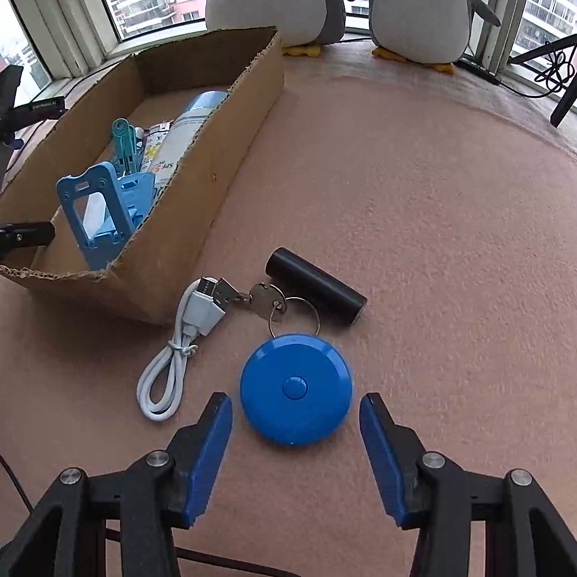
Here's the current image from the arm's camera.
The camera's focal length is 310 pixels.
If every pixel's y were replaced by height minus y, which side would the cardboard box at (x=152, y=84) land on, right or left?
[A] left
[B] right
A
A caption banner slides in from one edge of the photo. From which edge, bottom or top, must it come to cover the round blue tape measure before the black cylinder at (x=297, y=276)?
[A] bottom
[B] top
A
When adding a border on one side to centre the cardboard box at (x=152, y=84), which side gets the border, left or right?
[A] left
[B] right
A
